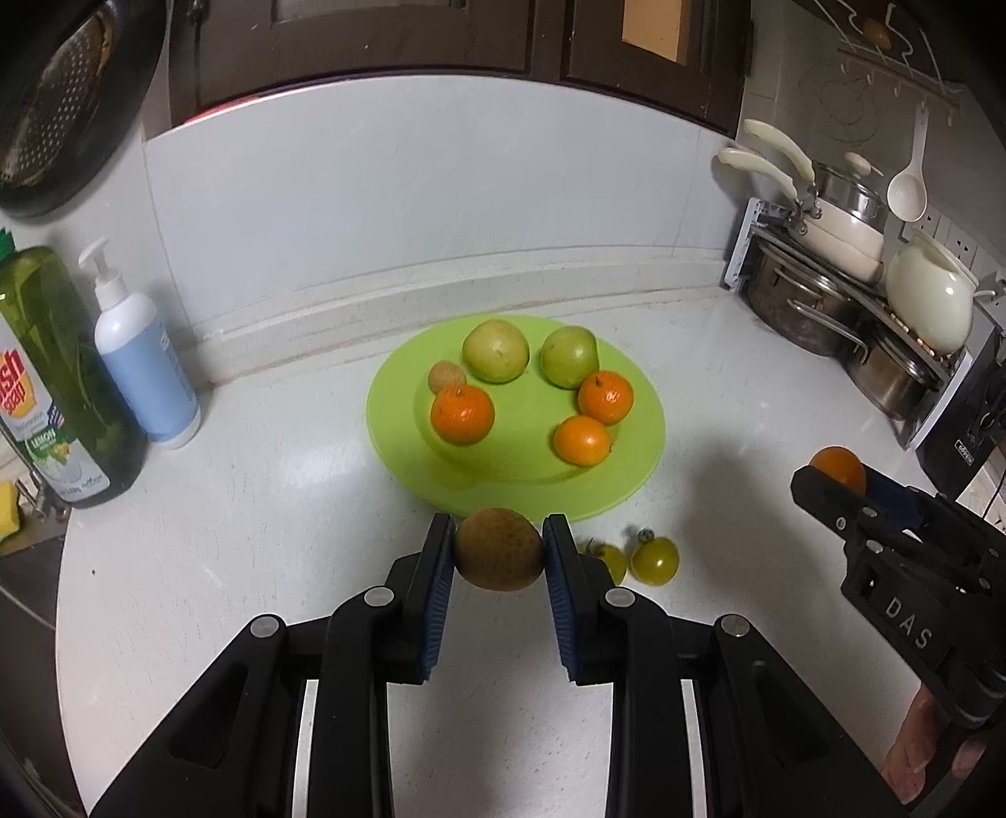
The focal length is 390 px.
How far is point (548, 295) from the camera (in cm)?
41.7
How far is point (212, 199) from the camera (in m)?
0.207
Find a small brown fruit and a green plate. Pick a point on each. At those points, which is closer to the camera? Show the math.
Small brown fruit: pixel (498, 549), depth ≈ 10.0 cm
Green plate: pixel (634, 467), depth ≈ 24.4 cm
Comparison: 10.0 < 24.4
Closer: small brown fruit
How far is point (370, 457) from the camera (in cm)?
26.0
